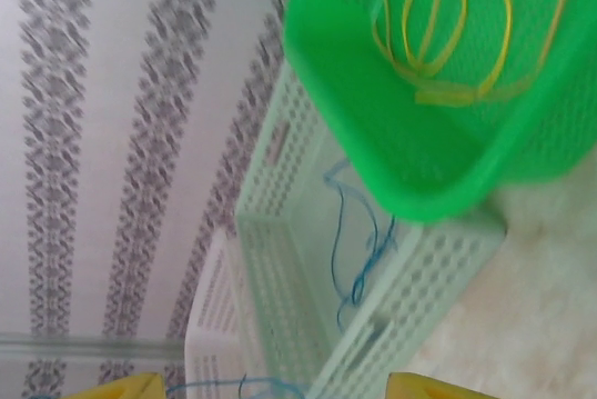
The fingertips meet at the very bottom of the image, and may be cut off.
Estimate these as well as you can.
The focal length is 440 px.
<question>Verify: TCP axis passes within 5.1 cm of the green basket near <429, 160>. Yes or no?</question>
<answer>No</answer>
<question>How far is the green basket near <429, 160> beyond where the jaws currently end, along the gripper axis? Measure in centimeters. Answer in a sentence.</question>
<answer>Depth-wise, along the approach, the green basket near <429, 160> lies in front of the fingers by 20.5 cm.</answer>
